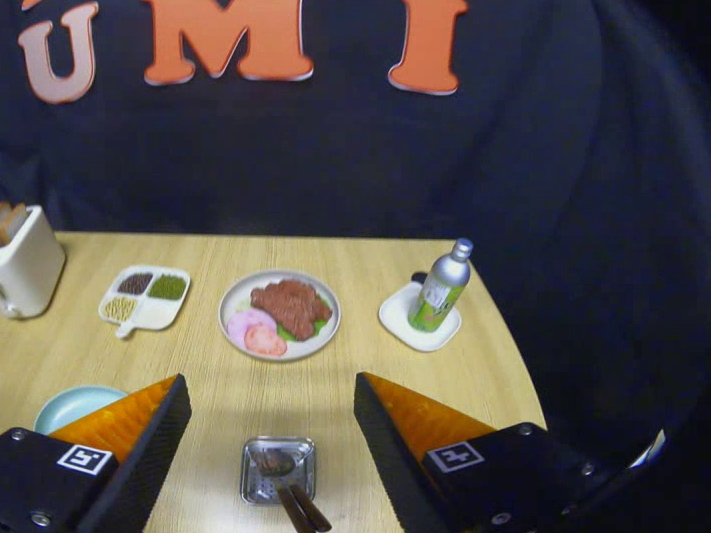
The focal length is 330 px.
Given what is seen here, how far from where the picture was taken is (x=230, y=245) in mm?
663

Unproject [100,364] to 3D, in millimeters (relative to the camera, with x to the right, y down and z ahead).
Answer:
(-379, 187, 372)

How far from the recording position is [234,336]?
0.461 m

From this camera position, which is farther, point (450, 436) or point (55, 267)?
point (55, 267)

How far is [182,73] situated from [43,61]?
400 millimetres

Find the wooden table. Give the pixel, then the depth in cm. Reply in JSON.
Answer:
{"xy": [225, 356], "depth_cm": 44.9}

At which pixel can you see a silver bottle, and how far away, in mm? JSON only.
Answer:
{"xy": [443, 284], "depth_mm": 454}

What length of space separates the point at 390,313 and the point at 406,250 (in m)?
0.224

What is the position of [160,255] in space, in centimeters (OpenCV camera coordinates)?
(-40.4, -2.3, 59.7)

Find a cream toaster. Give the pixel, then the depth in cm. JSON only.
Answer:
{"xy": [17, 271], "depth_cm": 32.2}

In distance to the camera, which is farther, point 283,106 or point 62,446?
point 283,106

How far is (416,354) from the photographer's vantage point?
50.9 centimetres

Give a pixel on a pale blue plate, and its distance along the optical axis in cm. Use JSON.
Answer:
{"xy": [77, 404], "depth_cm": 29.3}

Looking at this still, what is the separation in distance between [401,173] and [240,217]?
39.7 cm

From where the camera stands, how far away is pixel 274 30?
44.5 centimetres

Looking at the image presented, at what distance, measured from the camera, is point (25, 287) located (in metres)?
0.346

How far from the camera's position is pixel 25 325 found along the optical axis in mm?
364

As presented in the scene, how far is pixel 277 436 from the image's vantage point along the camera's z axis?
0.364 m

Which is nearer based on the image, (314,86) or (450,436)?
(450,436)

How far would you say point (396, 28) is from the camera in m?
0.474

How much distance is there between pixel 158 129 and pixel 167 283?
0.386 m

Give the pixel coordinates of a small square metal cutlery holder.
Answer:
[278,469]

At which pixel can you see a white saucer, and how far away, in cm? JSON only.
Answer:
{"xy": [428, 342], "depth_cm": 52.4}
